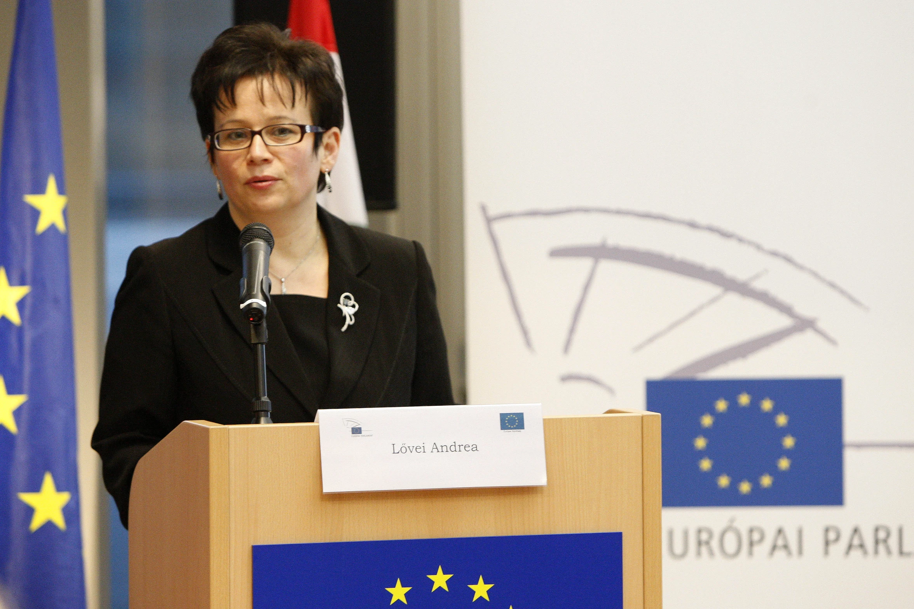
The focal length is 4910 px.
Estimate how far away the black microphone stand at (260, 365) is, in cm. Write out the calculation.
Opposite edges: (261, 321), (263, 423)
Real span across the view: about 13.7 cm
Span in pixels = sqrt((263 - 261)^2 + (423 - 321)^2) = 102 px
Depth = focal length * real span / span in pixels = 4910 * 13.7 / 102 = 659.5 cm
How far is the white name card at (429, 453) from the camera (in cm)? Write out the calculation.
Opposite edges: (320, 453), (545, 446)
Real span across the view: about 29.5 cm
Span in pixels = sqrt((545 - 320)^2 + (453 - 446)^2) = 225 px
Depth = focal length * real span / span in pixels = 4910 * 29.5 / 225 = 643.8 cm
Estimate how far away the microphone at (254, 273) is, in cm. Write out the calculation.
Opposite edges: (256, 222), (256, 324)
Real span across the view: about 13.6 cm
Span in pixels = 324 - 222 = 102 px
Depth = focal length * real span / span in pixels = 4910 * 13.6 / 102 = 654.7 cm
